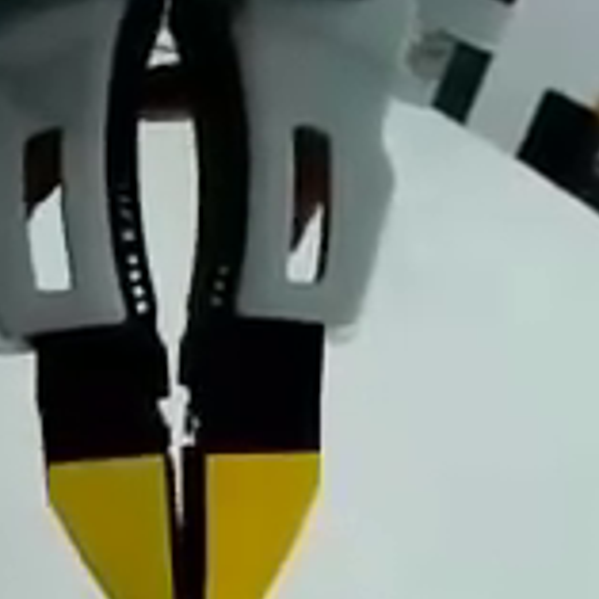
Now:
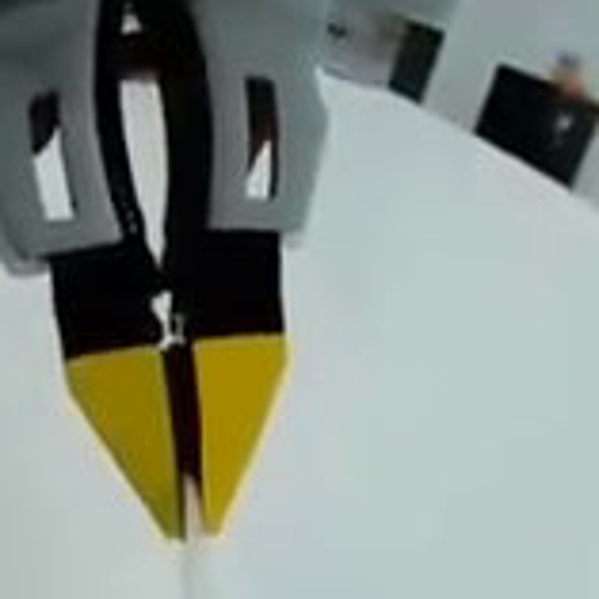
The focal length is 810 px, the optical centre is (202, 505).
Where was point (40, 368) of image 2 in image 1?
hidden
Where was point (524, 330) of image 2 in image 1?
[557, 366]
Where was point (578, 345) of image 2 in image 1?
out of view
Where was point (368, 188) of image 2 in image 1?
[408, 211]
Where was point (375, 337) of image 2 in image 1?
[408, 368]
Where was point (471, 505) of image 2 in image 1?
[493, 548]
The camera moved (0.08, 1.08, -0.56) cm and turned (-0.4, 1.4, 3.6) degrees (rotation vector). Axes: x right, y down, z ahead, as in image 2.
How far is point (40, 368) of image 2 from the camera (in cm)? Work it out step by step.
In image 1: hidden, so can't triangulate
Estimated depth: about 41.1 cm
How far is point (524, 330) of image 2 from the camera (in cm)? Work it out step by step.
In image 1: (557, 366)
Lens distortion: too large to triangulate
Estimated depth: about 65.3 cm
